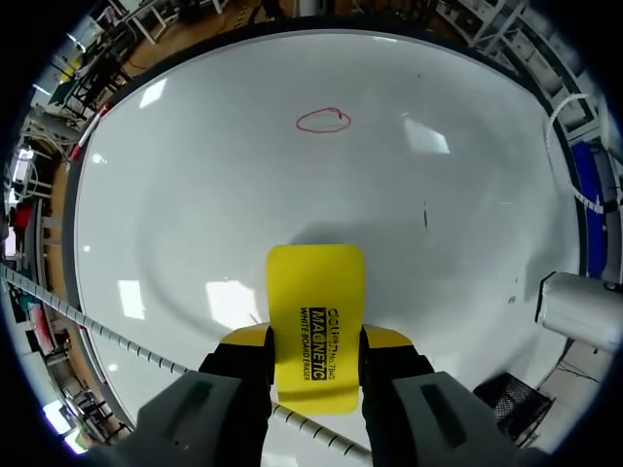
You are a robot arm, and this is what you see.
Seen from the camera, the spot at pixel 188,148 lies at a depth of 14 cm.
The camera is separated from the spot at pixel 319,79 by 14 cm.
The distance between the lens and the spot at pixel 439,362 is 13 cm.
